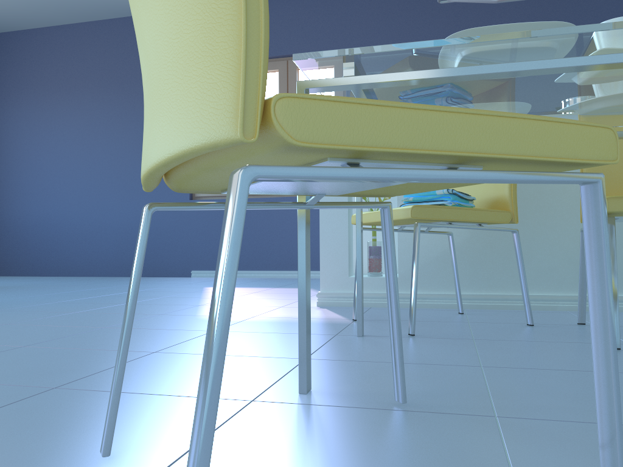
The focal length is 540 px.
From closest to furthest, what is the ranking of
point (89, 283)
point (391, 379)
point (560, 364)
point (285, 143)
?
point (285, 143)
point (391, 379)
point (560, 364)
point (89, 283)

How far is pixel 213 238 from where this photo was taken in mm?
4907

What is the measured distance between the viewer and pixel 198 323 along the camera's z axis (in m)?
1.85

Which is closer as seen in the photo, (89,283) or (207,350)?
(207,350)

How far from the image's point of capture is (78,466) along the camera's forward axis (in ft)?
2.08

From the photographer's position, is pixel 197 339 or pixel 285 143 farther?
pixel 197 339

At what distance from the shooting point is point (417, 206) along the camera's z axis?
1569 millimetres

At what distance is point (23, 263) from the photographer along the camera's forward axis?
540 centimetres

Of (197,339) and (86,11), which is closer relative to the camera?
(197,339)

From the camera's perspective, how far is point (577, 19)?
166 inches

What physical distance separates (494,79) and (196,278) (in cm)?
409

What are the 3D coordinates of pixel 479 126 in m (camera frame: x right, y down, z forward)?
(0.15, -0.09, 0.47)

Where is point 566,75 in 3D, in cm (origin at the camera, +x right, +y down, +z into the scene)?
(48, -30, 102)

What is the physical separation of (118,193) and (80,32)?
1.65 m

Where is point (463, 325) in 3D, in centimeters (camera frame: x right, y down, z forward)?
(50, 30, 177)

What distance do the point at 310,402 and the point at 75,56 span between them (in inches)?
212

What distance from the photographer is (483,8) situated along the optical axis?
4.38 meters

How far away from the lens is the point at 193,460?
1.18 feet

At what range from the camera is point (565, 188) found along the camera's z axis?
2.16 meters

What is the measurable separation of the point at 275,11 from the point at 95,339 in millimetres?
4002

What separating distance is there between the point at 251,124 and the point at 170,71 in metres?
0.16

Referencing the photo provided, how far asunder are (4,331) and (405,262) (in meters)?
1.51

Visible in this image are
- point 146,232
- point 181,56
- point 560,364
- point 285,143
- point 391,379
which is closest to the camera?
point 285,143
